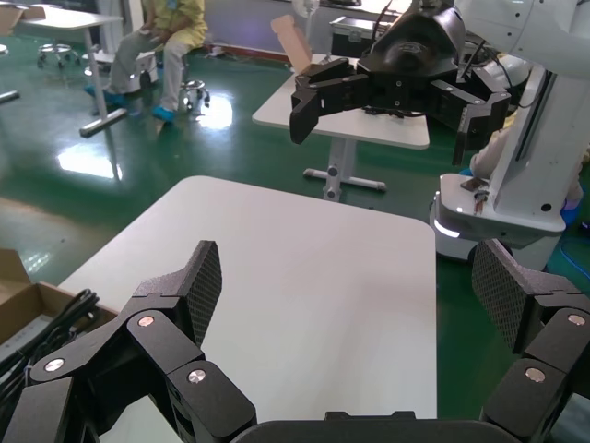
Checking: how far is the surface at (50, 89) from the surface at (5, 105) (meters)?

0.503m

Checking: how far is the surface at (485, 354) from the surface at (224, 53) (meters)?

4.530m

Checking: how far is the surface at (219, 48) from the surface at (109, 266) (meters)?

4.740m

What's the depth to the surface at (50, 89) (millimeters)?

3827mm

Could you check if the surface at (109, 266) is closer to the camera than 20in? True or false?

False

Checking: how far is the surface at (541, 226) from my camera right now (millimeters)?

1712mm

